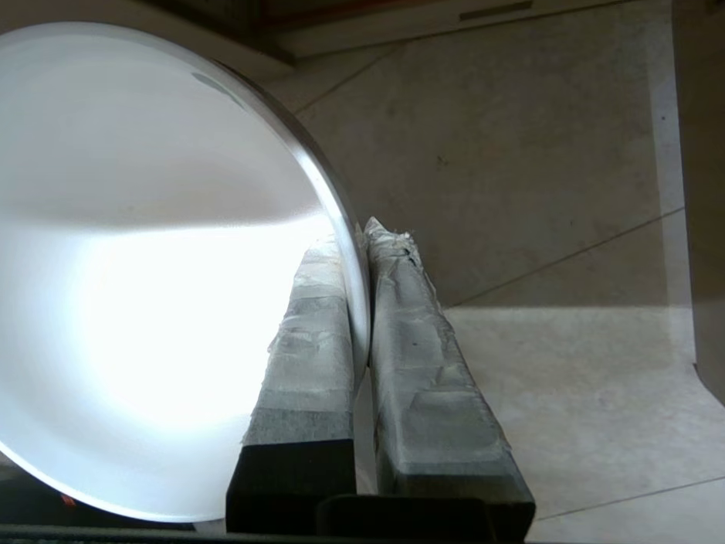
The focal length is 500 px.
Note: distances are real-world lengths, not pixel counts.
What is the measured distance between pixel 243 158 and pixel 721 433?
74.3 centimetres

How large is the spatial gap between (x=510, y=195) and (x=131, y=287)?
570 millimetres

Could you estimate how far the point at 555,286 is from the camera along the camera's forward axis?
66.2cm

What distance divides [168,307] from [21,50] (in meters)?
0.083

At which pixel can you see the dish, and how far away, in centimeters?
(88,287), 14.9 centimeters

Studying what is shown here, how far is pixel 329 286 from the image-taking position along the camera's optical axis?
107 millimetres

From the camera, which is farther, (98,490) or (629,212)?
(629,212)

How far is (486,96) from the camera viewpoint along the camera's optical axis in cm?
63.2

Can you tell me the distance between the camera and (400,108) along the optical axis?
2.157ft

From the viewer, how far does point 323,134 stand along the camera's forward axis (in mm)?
685

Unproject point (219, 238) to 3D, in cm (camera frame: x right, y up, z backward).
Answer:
(-4.5, 1.0, -15.3)

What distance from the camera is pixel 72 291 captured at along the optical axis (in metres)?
0.146

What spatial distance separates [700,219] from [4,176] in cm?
59.3

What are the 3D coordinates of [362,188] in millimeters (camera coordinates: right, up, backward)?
(-2, 114, -691)

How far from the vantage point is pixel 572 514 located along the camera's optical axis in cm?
72.8

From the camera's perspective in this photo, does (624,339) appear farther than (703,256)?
Yes

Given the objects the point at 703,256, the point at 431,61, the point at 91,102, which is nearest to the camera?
the point at 91,102

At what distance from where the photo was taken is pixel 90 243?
0.149 meters
